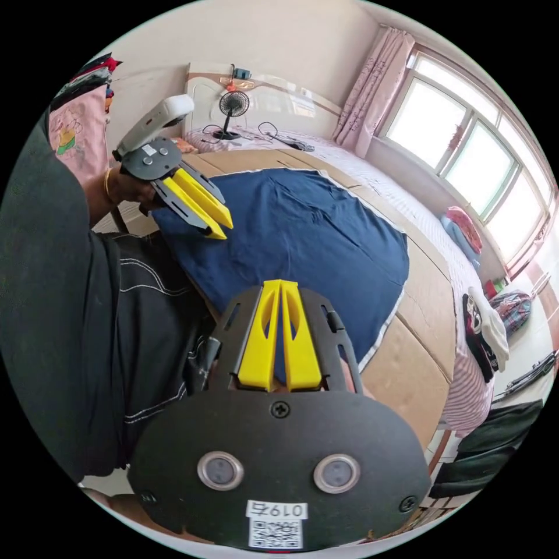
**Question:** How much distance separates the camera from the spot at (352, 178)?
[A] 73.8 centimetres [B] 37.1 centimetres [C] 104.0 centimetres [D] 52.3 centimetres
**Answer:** C

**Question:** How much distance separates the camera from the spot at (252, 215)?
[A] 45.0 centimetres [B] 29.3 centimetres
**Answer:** A

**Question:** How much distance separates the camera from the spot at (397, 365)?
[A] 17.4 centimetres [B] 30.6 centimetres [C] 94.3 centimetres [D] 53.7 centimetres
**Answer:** B

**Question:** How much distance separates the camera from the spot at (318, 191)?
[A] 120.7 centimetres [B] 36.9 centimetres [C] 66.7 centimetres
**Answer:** C

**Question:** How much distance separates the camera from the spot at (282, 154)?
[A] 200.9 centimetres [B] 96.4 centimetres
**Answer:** B

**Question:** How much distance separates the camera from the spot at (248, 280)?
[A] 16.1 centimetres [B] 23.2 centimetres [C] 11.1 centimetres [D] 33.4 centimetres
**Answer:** D

